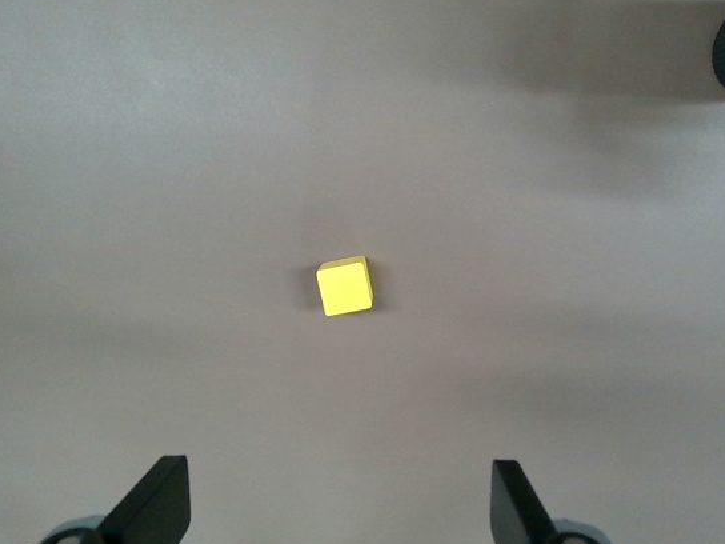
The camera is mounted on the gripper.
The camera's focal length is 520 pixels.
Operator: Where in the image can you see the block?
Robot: (344, 288)
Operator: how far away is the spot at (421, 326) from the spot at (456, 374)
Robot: ~7.1 cm
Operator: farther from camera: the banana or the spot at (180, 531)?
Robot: Not found
